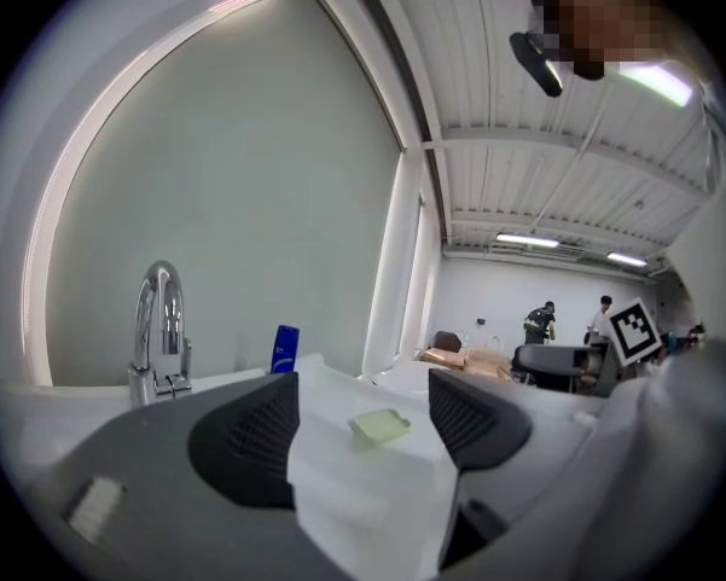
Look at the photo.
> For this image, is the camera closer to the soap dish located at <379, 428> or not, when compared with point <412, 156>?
yes
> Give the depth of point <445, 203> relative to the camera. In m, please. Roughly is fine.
2.52m
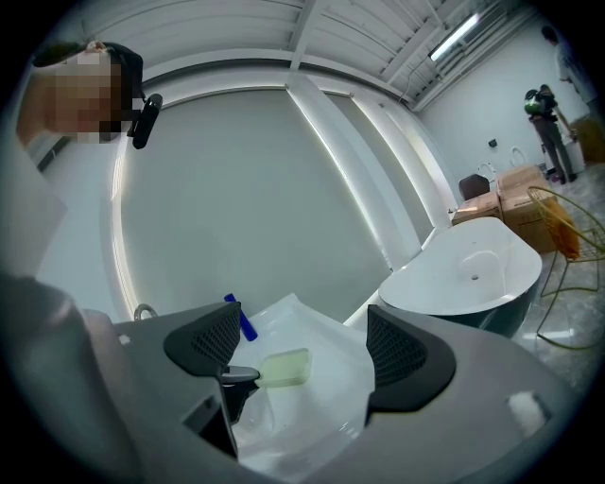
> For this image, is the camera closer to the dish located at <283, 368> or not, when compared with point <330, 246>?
yes
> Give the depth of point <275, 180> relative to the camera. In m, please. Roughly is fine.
0.85m
